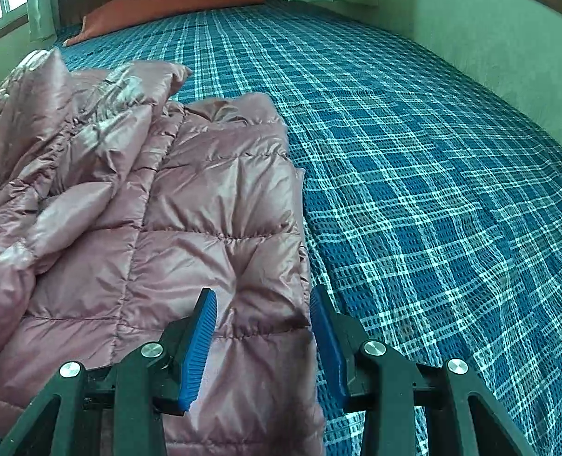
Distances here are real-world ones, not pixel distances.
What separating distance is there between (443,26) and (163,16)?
1.081 meters

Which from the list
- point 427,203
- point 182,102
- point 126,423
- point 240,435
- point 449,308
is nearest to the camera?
point 126,423

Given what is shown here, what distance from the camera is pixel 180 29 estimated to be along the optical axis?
664 millimetres

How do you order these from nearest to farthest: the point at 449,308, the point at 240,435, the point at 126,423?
the point at 126,423, the point at 240,435, the point at 449,308

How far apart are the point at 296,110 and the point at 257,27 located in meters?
0.516

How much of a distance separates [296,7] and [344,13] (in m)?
0.234

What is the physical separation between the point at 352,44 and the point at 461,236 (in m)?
0.527

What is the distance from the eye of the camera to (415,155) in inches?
10.07

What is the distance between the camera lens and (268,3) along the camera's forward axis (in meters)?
1.069

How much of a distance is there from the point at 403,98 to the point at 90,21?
1.587 metres

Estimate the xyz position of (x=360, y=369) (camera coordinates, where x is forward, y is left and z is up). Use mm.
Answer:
(75, -24, -42)

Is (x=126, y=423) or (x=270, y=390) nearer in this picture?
(x=126, y=423)

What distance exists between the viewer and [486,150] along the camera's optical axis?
0.906 ft

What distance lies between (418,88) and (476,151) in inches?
6.45

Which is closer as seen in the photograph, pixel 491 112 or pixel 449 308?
pixel 449 308

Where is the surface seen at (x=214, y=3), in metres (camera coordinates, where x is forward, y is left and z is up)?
(0.958, 0.277, 0.999)

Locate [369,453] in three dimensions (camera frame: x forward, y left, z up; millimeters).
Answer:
(44, -19, -47)

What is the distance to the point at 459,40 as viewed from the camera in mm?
460

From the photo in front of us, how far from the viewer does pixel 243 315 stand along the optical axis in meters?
0.129

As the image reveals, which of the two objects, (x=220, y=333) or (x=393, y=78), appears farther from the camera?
(x=393, y=78)

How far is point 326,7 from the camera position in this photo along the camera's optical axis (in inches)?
38.62

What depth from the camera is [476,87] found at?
1.409ft

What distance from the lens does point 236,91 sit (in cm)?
33.5
